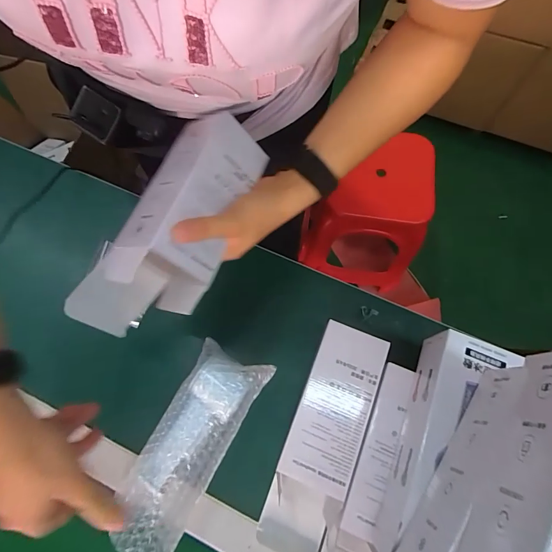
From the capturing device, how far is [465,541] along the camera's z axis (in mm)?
212

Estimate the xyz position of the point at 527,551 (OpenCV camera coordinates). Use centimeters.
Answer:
(11.5, 12.4, 17.0)

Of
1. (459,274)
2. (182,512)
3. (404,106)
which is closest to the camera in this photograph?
(404,106)

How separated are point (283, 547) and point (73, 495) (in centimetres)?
22.5

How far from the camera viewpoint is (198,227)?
1.051ft

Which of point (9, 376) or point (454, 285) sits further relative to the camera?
point (454, 285)

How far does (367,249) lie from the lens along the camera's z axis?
127.0 cm

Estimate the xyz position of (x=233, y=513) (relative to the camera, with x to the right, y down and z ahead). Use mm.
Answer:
(-47, 259, 410)

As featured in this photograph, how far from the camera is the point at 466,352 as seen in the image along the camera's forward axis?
327mm

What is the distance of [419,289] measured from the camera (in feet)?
4.02

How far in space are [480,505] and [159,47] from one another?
1.079ft

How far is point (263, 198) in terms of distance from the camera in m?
0.34

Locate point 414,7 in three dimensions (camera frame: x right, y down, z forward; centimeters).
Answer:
(12.2, -23.5, 29.5)

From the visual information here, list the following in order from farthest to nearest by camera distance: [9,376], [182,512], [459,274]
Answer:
[459,274] > [182,512] > [9,376]

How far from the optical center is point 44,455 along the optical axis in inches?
11.18

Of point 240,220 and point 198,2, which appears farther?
point 240,220

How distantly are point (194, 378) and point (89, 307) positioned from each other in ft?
0.45

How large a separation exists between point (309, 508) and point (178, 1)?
0.47 meters

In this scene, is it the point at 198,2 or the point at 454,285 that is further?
the point at 454,285

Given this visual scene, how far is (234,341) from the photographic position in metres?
0.49

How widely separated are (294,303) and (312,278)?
0.04 metres

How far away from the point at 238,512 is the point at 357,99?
0.46 metres

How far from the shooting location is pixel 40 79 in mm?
1009
